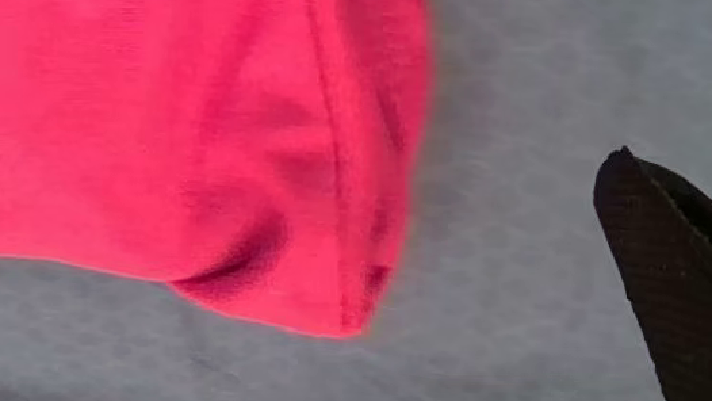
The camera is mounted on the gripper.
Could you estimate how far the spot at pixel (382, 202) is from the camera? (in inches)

About 5.7 inches from the camera.

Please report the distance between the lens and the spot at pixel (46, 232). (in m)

That's 0.155 meters.

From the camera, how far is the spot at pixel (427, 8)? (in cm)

The camera is 15.1 centimeters from the spot at pixel (427, 8).

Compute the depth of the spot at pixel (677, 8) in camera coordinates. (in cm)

It's 15.4 centimeters away.

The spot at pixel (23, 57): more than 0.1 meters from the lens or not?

Yes

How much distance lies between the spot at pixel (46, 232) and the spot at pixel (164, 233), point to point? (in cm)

approx 2.2 centimeters

